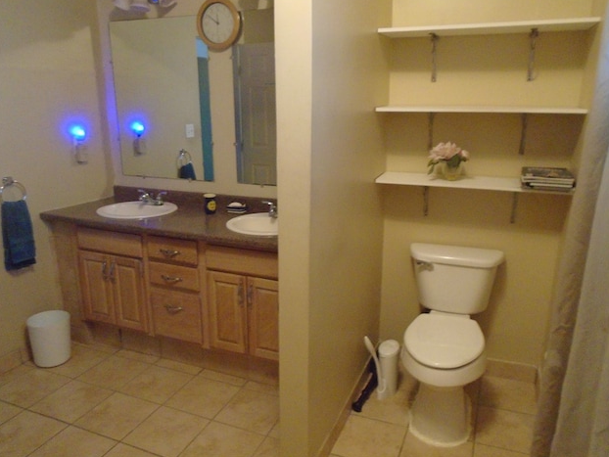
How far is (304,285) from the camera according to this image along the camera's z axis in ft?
5.50

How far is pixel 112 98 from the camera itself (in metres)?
3.04

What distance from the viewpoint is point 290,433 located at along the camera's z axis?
6.13 ft

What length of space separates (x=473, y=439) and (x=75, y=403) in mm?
1956

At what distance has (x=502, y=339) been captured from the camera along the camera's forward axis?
8.38 ft

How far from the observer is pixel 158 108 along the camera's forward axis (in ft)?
9.67

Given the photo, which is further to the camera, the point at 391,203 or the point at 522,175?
the point at 391,203

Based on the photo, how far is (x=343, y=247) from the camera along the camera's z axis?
1985 millimetres

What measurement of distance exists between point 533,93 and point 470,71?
1.03 feet

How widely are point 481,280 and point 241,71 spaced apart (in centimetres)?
171

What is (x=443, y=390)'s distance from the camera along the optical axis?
6.61ft

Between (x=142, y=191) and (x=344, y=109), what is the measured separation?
1753 mm

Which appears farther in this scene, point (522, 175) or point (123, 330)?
point (123, 330)

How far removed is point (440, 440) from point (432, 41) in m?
1.92

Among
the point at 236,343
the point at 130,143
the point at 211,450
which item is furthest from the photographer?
the point at 130,143

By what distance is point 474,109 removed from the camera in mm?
2143

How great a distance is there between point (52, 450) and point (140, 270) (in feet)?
3.09

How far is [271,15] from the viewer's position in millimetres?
2499

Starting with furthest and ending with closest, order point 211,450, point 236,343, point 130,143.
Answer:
point 130,143 → point 236,343 → point 211,450

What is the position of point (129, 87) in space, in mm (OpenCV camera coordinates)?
(-1122, -906, 2989)

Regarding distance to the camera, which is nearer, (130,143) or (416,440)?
(416,440)

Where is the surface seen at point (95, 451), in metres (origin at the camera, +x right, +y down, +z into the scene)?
(-0.92, 0.98, 2.06)

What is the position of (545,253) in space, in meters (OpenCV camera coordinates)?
(1.23, 0.13, 2.37)
